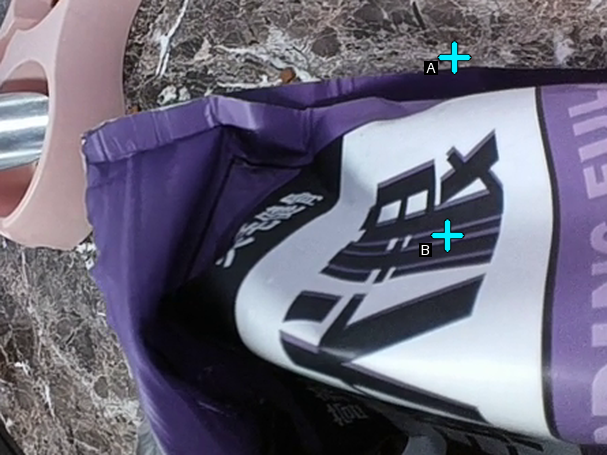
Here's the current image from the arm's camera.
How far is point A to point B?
14.8 cm

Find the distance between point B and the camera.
6.9 cm

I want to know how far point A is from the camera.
18.9 cm

